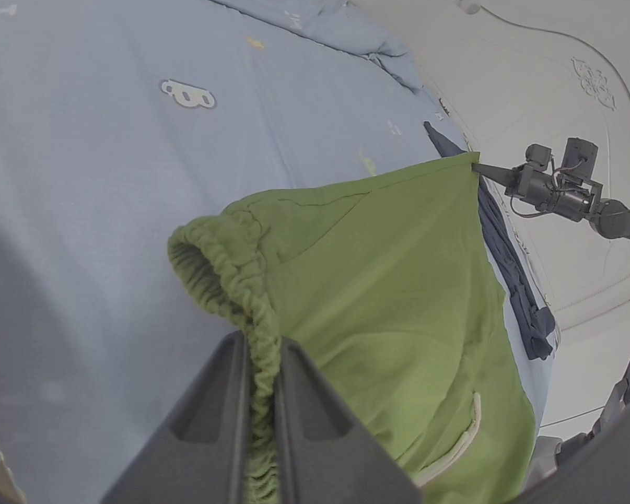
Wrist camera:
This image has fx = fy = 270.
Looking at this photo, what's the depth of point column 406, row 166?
That's 428mm.
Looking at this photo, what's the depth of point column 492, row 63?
That's 832mm.
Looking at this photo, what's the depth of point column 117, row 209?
That's 125mm.
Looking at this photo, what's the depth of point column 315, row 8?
That's 417mm.
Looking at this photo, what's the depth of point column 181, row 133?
That's 170mm.
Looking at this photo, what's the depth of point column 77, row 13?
That's 128mm.
